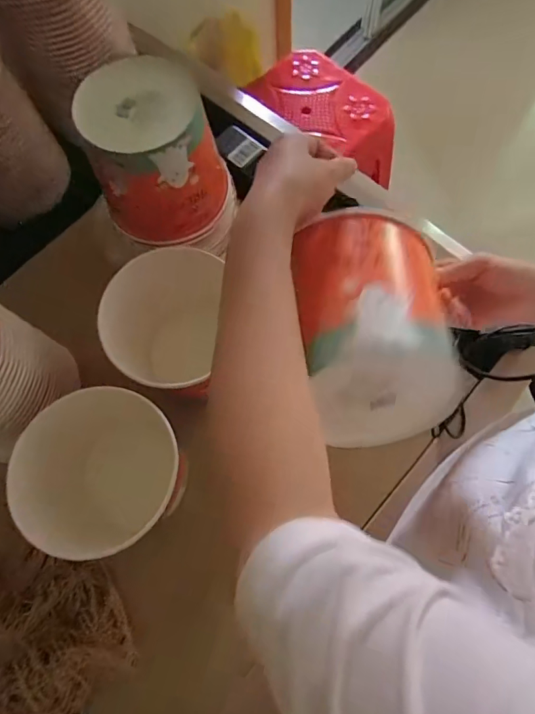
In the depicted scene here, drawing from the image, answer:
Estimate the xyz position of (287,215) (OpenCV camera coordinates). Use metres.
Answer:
(0.014, -0.100, 0.316)

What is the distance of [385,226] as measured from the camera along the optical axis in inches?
13.73

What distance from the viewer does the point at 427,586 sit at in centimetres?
17.7

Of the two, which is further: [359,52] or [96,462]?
[359,52]

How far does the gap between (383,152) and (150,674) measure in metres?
1.01

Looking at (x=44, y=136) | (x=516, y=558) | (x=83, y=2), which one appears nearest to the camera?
(x=516, y=558)

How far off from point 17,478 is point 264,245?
1.027 feet

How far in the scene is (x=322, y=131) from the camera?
3.057 ft

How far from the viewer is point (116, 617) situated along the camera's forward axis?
19.88 inches

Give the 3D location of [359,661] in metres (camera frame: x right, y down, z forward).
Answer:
(0.033, 0.109, 0.160)

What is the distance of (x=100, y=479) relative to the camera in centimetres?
46.4

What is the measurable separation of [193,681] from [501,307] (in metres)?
0.51

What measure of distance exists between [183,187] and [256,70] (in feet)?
2.73

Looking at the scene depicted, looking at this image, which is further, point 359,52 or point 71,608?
point 359,52

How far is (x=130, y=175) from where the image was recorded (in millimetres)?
469

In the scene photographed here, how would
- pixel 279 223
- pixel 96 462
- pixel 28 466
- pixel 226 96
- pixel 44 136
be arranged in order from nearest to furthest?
pixel 279 223 → pixel 28 466 → pixel 96 462 → pixel 44 136 → pixel 226 96

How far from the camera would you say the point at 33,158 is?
0.63 m

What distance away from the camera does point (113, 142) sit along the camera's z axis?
0.45 m

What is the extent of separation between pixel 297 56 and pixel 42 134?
62.9cm

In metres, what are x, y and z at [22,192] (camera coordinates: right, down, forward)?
(-0.353, -0.238, 0.653)

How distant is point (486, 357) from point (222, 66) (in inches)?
38.27

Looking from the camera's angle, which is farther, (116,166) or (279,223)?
(116,166)

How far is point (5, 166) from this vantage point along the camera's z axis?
0.62 meters
